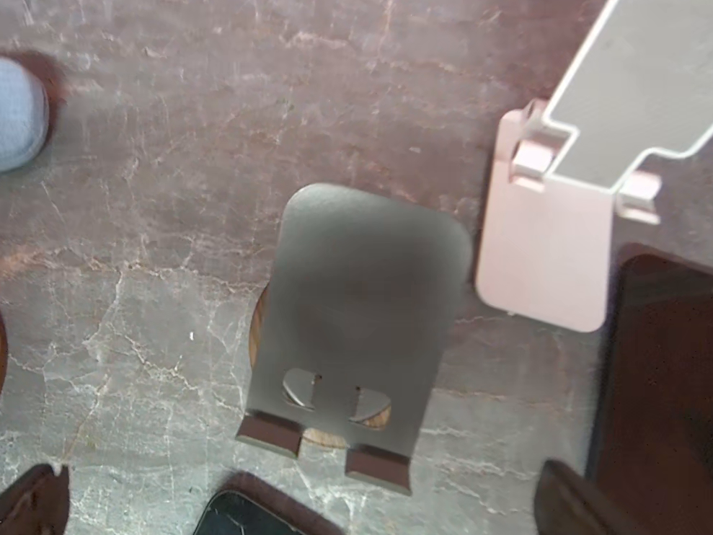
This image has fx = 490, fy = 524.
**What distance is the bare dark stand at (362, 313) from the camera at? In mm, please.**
183

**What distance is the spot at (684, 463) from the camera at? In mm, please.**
264

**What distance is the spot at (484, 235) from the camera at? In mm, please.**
276

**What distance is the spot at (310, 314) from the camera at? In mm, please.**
185

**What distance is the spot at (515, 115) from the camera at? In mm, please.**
291

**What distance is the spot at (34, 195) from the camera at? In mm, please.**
254

